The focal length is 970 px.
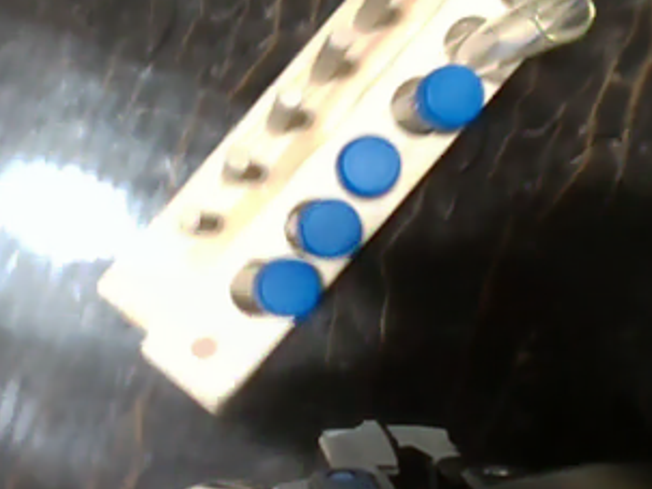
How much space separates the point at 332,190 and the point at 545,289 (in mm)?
146

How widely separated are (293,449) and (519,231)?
13.8 cm

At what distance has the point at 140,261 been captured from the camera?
415 millimetres

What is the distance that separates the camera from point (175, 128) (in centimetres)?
41.9

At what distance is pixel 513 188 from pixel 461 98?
127 millimetres

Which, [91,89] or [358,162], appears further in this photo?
[91,89]

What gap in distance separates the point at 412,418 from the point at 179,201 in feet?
0.456

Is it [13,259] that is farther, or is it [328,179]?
[13,259]

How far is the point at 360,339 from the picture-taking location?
430 mm

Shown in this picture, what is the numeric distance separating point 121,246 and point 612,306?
21.7 cm

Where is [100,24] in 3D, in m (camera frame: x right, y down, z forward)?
(-0.098, -0.095, 0.415)

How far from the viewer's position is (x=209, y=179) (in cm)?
41.2

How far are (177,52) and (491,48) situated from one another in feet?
0.508

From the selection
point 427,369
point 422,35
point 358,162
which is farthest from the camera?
point 427,369

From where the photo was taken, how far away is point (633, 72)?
1.478ft

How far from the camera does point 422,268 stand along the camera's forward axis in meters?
0.435

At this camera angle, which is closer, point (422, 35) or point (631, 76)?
point (422, 35)

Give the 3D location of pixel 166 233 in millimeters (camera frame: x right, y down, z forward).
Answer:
(-69, -5, 416)

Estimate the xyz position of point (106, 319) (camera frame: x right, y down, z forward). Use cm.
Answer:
(-9.5, 3.3, 41.4)

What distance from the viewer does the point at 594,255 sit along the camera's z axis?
44.6 centimetres

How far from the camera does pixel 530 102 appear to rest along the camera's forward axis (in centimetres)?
44.3

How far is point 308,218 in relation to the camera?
0.320 metres

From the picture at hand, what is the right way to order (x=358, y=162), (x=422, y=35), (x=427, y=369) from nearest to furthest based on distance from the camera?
(x=358, y=162), (x=422, y=35), (x=427, y=369)
